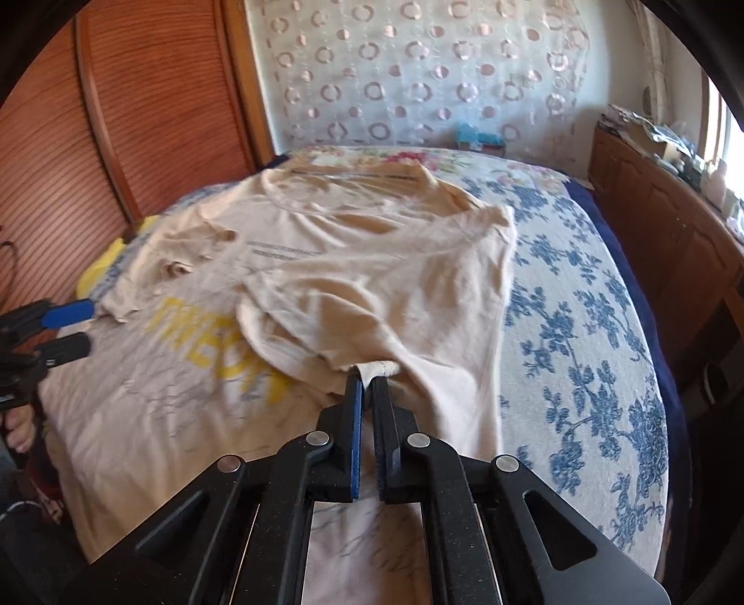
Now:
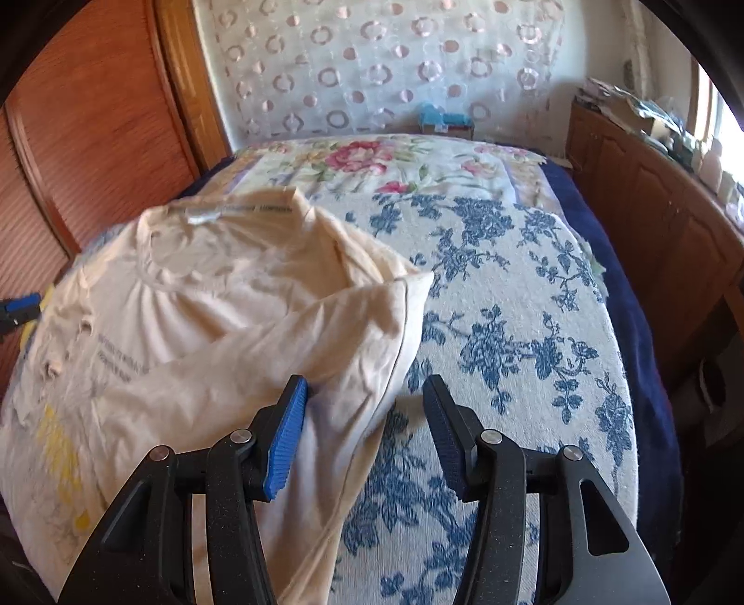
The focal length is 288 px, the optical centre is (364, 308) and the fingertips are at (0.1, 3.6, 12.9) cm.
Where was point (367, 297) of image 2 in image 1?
[488, 212]
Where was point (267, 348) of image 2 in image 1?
[434, 231]
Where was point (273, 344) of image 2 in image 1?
[437, 229]
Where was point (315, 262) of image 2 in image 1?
[442, 205]
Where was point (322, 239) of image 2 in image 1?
[444, 194]
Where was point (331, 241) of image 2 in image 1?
[451, 195]
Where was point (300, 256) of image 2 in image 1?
[430, 202]
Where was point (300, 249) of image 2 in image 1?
[428, 198]
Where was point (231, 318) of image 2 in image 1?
[396, 222]
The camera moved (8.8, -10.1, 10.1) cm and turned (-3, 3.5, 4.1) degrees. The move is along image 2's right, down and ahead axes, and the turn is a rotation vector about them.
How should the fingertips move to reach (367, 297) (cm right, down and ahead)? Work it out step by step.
Match in image 1: (488, 212)
Lens distortion: too large to triangulate
Depth ≈ 13.4 cm
Right of the camera = (x - centre x) × depth / focal length = (367 - 364) × 13.4 / 288 = 0.1 cm
Down from the camera = (y - centre y) × depth / focal length = (297 - 308) × 13.4 / 288 = -0.5 cm
From the fingertips = (right, down, depth) - fingertips = (0.1, -0.5, 13.4) - (0.1, 3.6, 12.9) = (0.0, -4.1, 0.5) cm
Between the fingers? no
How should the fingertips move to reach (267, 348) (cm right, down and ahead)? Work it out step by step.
Match in image 1: (434, 231)
Lens distortion: too large to triangulate
Depth ≈ 13.5 cm
Right of the camera ≈ -4.8 cm
Down from the camera ≈ 2.0 cm
From the fingertips = (right, down, depth) - fingertips = (-4.8, 2.0, 13.5) - (0.1, 3.6, 12.9) = (-4.9, -1.6, 0.6) cm
Between the fingers? maybe
